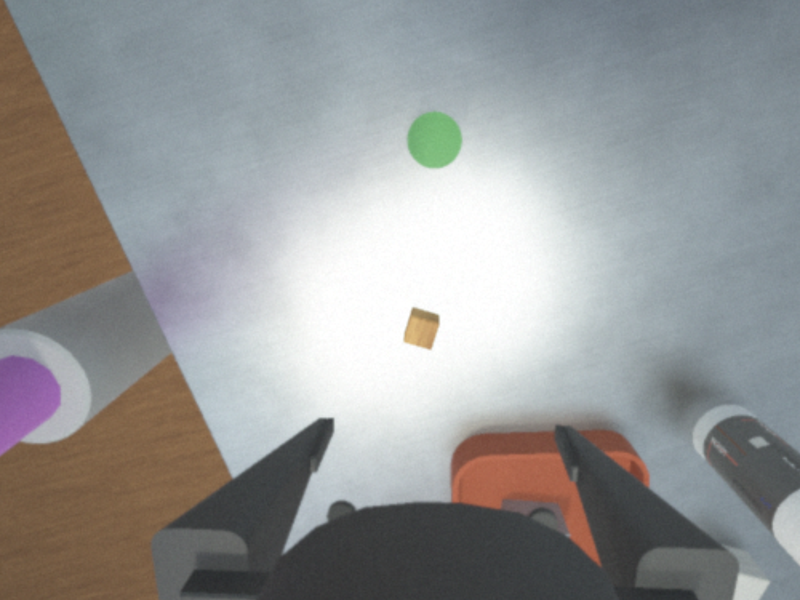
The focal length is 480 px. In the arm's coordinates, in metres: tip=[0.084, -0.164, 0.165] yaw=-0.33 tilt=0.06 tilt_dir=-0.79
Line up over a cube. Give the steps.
Cube: pixel (421, 328)
Where the gripper would land: (432, 269)
Error right in the image ~ -0.008 m
Error up in the image ~ -0.036 m
Image right, in the arm's axes = (cos(yaw), sin(yaw)) = (cos(-0.33), sin(-0.33)) = (0.946, -0.324)
Image up, in the arm's axes = (-sin(yaw), cos(yaw)) = (0.324, 0.946)
Move = error right * image right + error up * image up = -0.008 * (0.946, -0.324) + (-0.036) * (0.324, 0.946) = (-0.019, -0.031) m
New position = tip + move = (0.084, -0.164) + (-0.019, -0.031) = (0.065, -0.195) m
Distance to move = sqrt((-0.019)**2 + (-0.031)**2) = 0.036 m
Lined up to begin with (within 0.02 m)? 0.036 >= 0.02, so no
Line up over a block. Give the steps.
Block: pixel (748, 580)
Where the gripper would land: (432, 269)
Error right in the image ~ 0.255 m
Error up in the image ~ -0.246 m
Image right, in the arm's axes = (cos(yaw), sin(yaw)) = (cos(-0.33), sin(-0.33)) = (0.946, -0.324)
Image up, in the arm's axes = (-sin(yaw), cos(yaw)) = (0.324, 0.946)
Move = error right * image right + error up * image up = 0.255 * (0.946, -0.324) + (-0.246) * (0.324, 0.946) = (0.162, -0.315) m
New position = tip + move = (0.084, -0.164) + (0.162, -0.315) = (0.246, -0.479) m
Distance to move = sqrt(0.162**2 + (-0.315)**2) = 0.354 m
Lined up to begin with (within 0.02 m)? 0.354 >= 0.02, so no
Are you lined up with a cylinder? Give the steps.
Cylinder: pixel (434, 140)
Where the gripper would land: (432, 269)
Error right in the image ~ -0.002 m
Error up in the image ~ 0.088 m
Image right, in the arm's axes = (cos(yaw), sin(yaw)) = (cos(-0.33), sin(-0.33)) = (0.946, -0.324)
Image up, in the arm's axes = (-sin(yaw), cos(yaw)) = (0.324, 0.946)
Move = error right * image right + error up * image up = -0.002 * (0.946, -0.324) + 0.088 * (0.324, 0.946) = (0.027, 0.084) m
New position = tip + move = (0.084, -0.164) + (0.027, 0.084) = (0.111, -0.080) m
Distance to move = sqrt(0.027**2 + 0.084**2) = 0.088 m
Lined up (within 0.02 m)? 0.088 >= 0.02, so no
